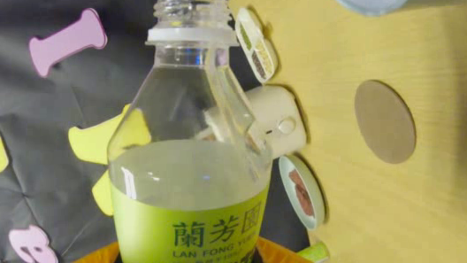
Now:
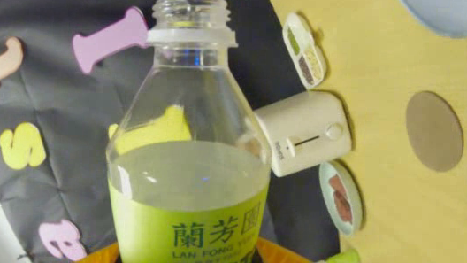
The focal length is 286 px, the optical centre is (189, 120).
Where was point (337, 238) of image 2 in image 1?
[305, 233]
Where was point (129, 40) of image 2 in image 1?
[85, 41]
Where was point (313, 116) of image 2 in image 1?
[267, 110]
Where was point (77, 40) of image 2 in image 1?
[33, 43]
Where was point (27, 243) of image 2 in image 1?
[0, 251]
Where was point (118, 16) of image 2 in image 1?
[73, 18]
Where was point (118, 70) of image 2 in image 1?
[75, 72]
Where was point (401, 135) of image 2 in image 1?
[354, 125]
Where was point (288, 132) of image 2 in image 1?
hidden
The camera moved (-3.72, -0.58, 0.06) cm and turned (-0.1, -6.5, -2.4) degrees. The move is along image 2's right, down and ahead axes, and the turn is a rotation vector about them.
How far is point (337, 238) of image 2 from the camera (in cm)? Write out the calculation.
Match in image 1: (305, 233)
Lens distortion: too large to triangulate
Depth ≈ 75.8 cm
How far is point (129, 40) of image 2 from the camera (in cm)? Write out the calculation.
Match in image 1: (85, 41)
Lens distortion: too large to triangulate
Depth ≈ 85.6 cm
